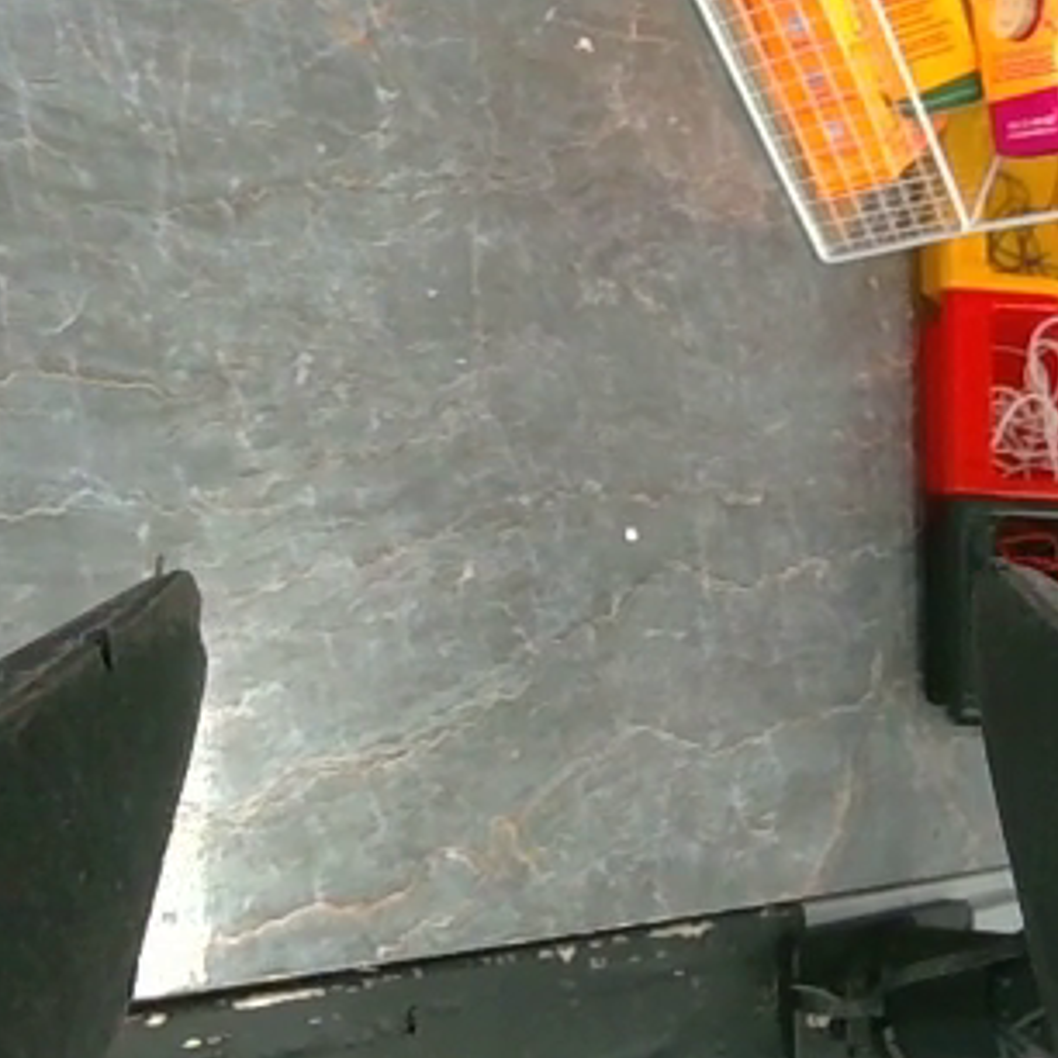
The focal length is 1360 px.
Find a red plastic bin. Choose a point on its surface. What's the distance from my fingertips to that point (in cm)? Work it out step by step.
Where the fingertips would meet: pixel (580, 613), depth ≈ 14.9 cm
Red plastic bin: pixel (976, 330), depth ≈ 77.0 cm
Ahead = object depth - fingertip depth = 77.0 - 14.9 = 62.1 cm
Right of the fingertips ≈ 21.5 cm
Down from the fingertips ≈ -7.9 cm
Distance = √(ahead² + right² + down²) = √(62.1² + 21.5² + (-7.9)²) = 66.2 cm
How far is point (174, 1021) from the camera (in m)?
0.351
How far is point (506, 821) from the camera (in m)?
0.463
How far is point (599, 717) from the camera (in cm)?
51.1
